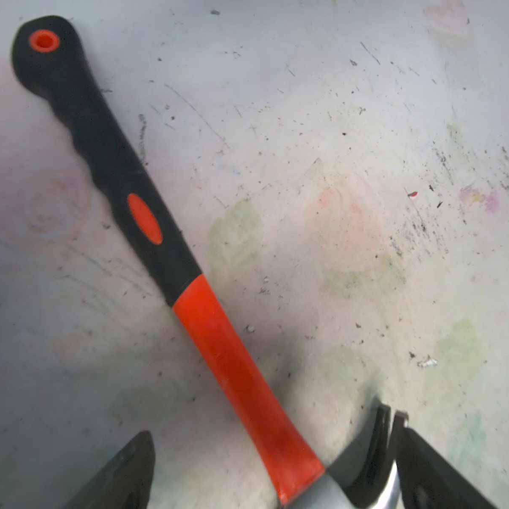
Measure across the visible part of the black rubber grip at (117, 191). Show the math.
Actual size: about 14.0 cm
Opposite edges: (29, 21), (175, 301)
Size in the image = sqrt((175 - 29)^2 + (301 - 21)^2) = 316 px
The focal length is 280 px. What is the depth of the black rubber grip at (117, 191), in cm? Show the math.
Distance = focal length * actual size / size in the image = 280 * 14.0 / 316 = 12.4 cm
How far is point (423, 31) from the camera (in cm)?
19.1
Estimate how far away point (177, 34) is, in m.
0.162
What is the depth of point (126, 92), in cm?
15.2
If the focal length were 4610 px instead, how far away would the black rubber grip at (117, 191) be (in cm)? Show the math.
Distance = focal length * actual size / size in the image = 4610 * 14.0 / 316 = 204.2 cm
